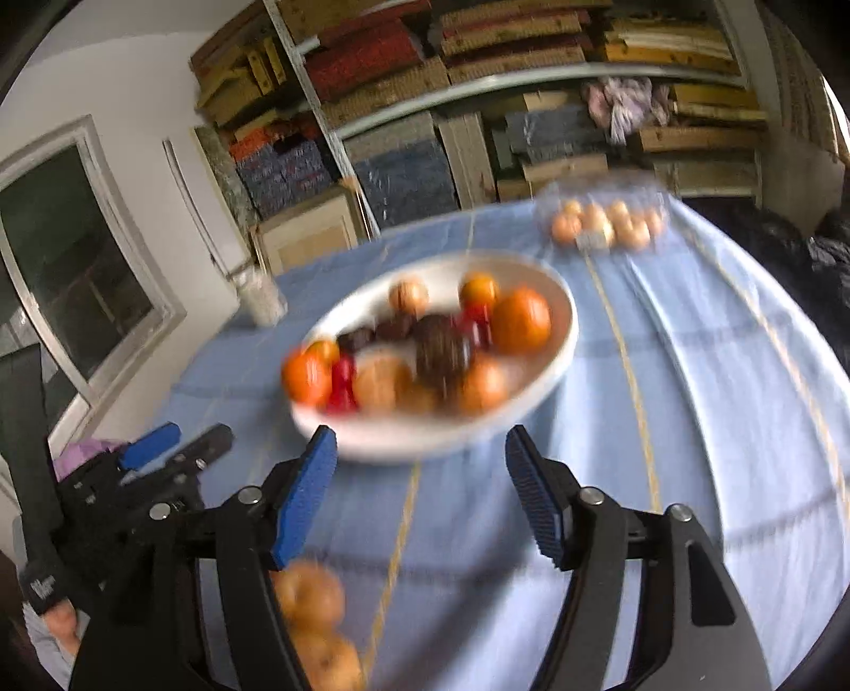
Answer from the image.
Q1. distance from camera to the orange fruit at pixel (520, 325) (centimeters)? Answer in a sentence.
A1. The camera is separated from the orange fruit at pixel (520, 325) by 22.7 cm.

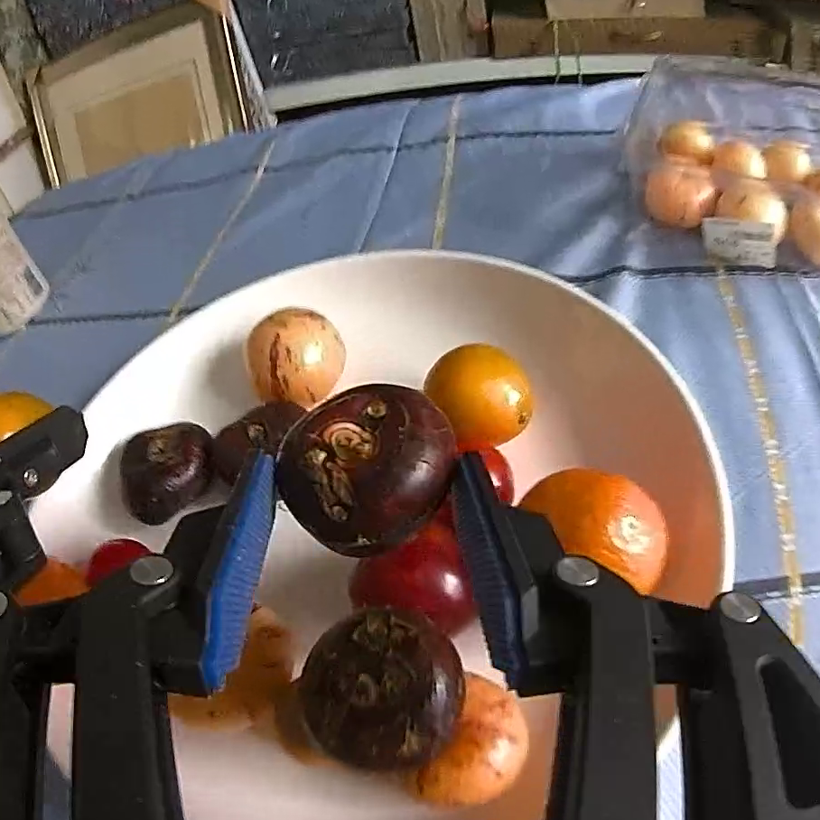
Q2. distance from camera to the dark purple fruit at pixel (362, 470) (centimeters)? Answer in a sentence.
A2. The camera is separated from the dark purple fruit at pixel (362, 470) by 11.2 cm.

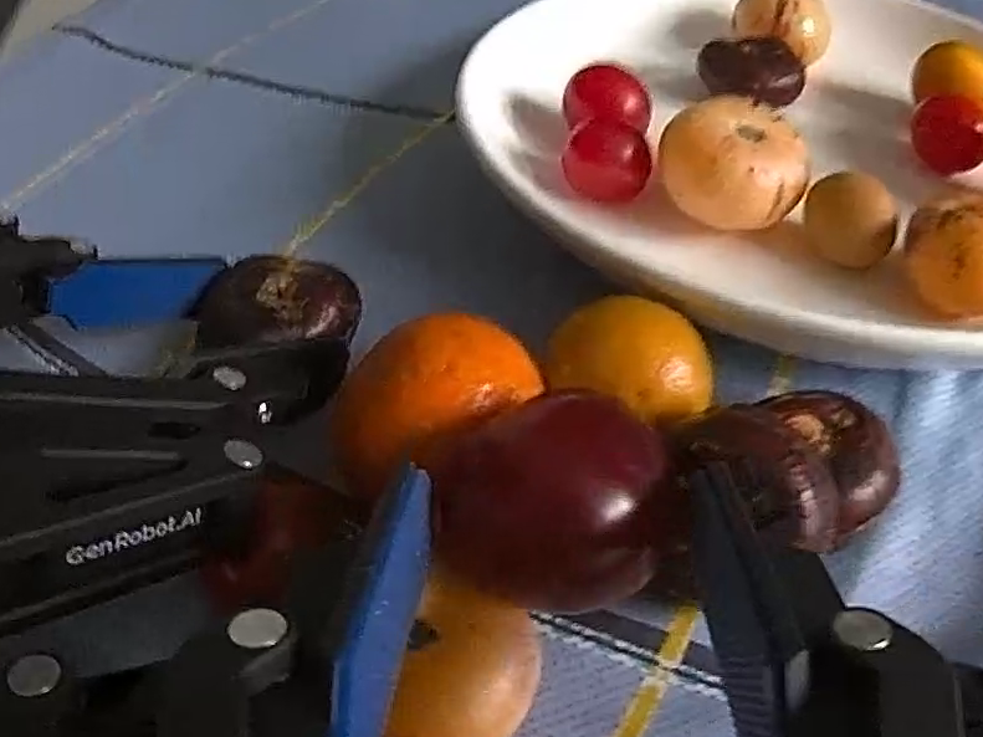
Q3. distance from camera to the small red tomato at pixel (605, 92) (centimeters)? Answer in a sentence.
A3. The camera is separated from the small red tomato at pixel (605, 92) by 24.8 cm.

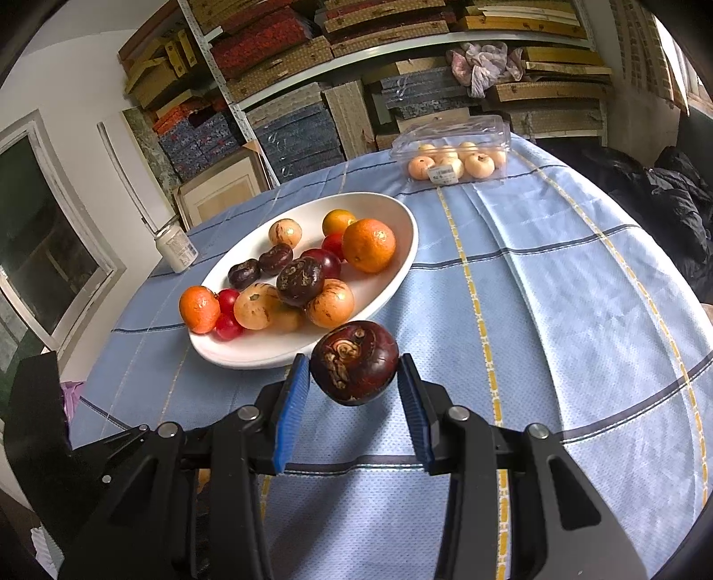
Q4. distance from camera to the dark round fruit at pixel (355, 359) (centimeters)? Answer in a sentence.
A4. The camera is separated from the dark round fruit at pixel (355, 359) by 11.3 cm.

